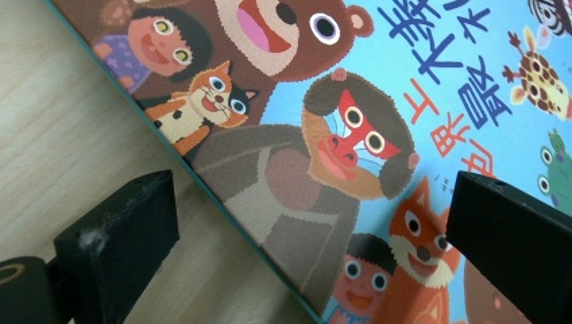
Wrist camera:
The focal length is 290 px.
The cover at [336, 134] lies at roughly 9.3 centimetres from the camera.
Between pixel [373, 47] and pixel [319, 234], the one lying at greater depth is pixel [373, 47].
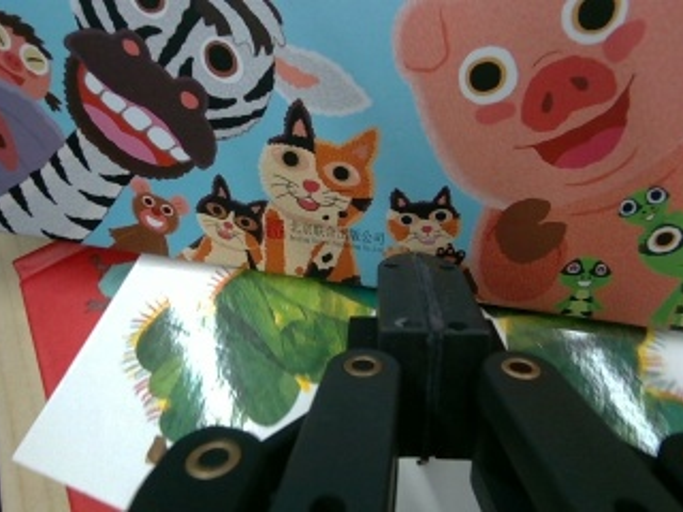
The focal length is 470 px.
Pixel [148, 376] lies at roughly 11.6 centimetres from the camera.
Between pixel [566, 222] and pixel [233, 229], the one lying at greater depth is pixel [233, 229].
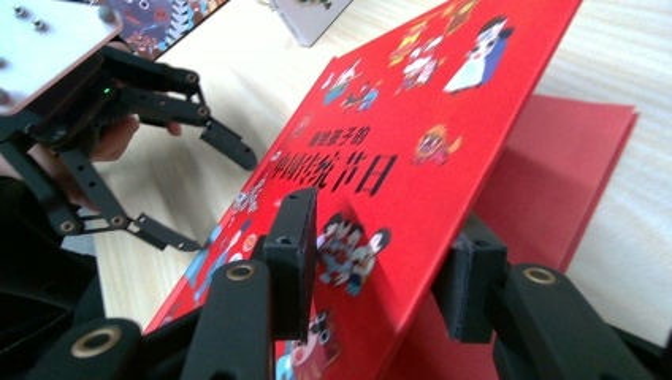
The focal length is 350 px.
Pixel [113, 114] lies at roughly 19.9 centimetres from the camera.
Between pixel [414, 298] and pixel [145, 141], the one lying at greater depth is pixel [145, 141].
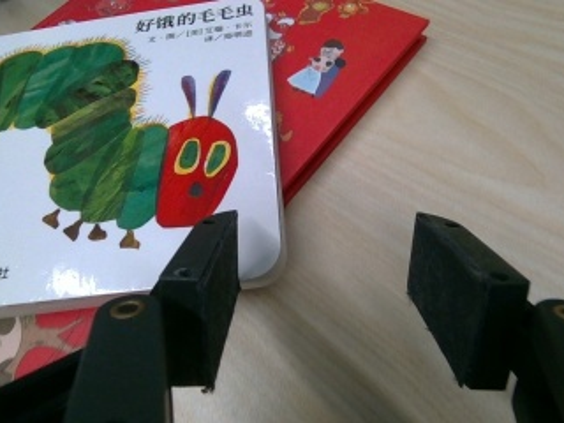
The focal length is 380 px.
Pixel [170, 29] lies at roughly 15.7 centimetres from the camera.
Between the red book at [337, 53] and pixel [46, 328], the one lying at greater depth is the red book at [337, 53].
